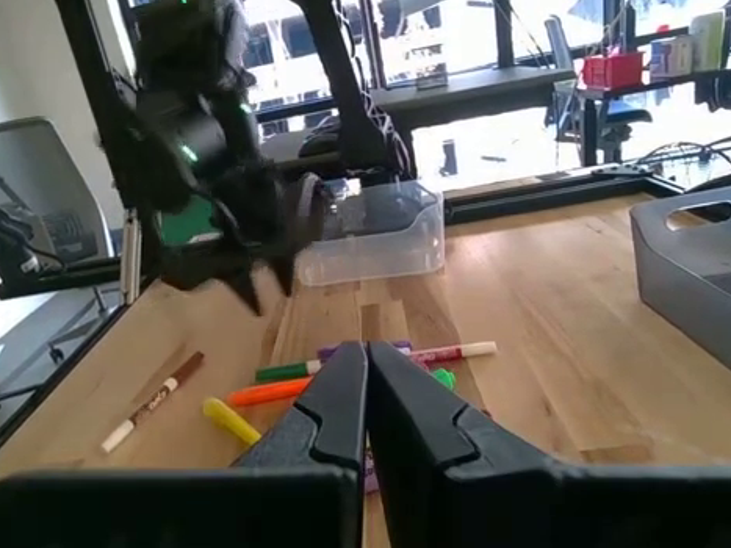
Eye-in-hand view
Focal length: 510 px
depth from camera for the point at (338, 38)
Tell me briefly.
About 589 mm.
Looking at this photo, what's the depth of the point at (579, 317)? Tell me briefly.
Estimated at 466 mm.
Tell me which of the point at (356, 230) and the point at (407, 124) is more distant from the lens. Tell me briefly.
Looks like the point at (407, 124).
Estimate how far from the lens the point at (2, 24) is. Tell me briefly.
Around 2924 mm.
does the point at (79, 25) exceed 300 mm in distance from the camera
Yep
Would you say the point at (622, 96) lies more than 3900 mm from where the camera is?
Nope
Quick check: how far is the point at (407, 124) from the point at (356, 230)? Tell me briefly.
Best guess: 490 mm.
